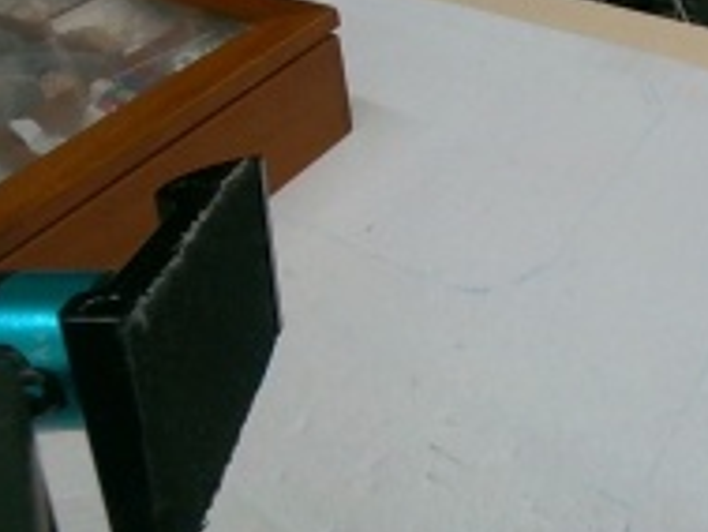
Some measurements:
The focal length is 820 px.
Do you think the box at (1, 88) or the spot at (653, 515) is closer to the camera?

The spot at (653, 515)

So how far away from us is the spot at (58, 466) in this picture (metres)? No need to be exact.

0.28 m

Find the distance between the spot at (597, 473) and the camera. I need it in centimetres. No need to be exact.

25 cm

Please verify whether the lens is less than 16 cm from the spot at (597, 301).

No

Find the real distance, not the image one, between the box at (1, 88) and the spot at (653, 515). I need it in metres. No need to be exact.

0.31 m

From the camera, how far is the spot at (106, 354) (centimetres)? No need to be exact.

8 cm

